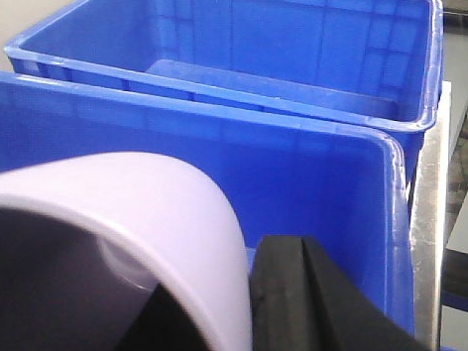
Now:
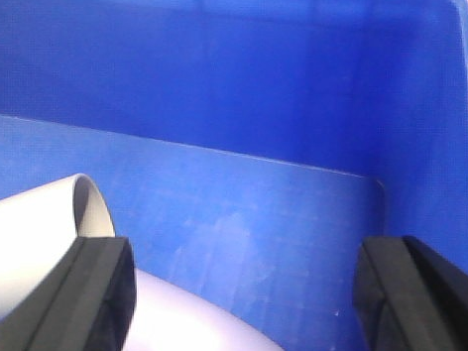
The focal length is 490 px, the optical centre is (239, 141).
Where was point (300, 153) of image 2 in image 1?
hidden
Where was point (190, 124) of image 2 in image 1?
hidden
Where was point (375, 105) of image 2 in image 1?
[337, 212]
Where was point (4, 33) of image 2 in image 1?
[79, 148]
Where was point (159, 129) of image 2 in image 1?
hidden
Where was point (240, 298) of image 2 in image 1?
out of view
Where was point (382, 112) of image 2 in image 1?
[342, 217]
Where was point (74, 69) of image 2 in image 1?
hidden
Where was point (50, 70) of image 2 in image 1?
hidden
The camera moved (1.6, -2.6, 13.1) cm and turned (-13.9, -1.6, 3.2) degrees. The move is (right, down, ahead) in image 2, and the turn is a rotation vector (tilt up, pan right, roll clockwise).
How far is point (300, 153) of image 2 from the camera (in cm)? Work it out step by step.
In image 1: hidden, so can't triangulate
Depth: about 35.6 cm
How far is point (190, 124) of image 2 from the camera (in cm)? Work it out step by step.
In image 1: hidden, so can't triangulate
Depth: about 36.1 cm
